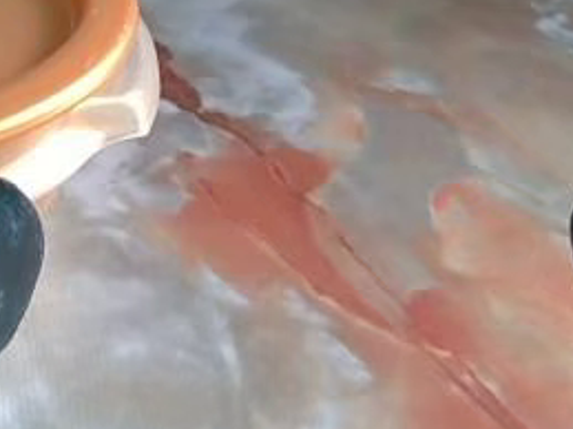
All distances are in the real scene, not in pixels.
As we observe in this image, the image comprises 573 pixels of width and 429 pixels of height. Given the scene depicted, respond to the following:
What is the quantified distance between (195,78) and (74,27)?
11.1 cm

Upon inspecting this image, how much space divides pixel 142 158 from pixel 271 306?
62 millimetres

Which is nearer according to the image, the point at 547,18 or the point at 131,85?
the point at 131,85

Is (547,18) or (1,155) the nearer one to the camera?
(1,155)

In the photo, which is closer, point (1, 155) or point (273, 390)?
point (1, 155)

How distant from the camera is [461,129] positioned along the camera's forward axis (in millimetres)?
280

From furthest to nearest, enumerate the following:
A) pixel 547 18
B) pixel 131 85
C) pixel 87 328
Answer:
pixel 547 18 → pixel 87 328 → pixel 131 85

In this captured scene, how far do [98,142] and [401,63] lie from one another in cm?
17.6

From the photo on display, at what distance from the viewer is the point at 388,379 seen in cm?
19.1

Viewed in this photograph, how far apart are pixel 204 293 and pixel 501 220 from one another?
0.09m

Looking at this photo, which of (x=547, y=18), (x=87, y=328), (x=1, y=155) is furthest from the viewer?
(x=547, y=18)

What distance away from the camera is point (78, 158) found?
15.2cm

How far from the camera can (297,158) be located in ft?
0.82

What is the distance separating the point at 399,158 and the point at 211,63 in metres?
0.07

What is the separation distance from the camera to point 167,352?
0.606ft

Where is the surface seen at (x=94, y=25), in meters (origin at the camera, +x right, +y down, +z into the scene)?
(-0.036, -0.035, 0.163)

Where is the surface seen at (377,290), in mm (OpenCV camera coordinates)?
(21, 17, 212)

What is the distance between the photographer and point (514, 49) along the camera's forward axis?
13.22 inches

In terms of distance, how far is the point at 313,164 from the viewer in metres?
0.25

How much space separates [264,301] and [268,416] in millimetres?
32

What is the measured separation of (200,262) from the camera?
20.9cm

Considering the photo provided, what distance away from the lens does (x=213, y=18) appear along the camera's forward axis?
314 mm

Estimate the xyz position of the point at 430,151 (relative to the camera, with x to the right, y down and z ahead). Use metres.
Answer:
(0.042, -0.019, 0.266)
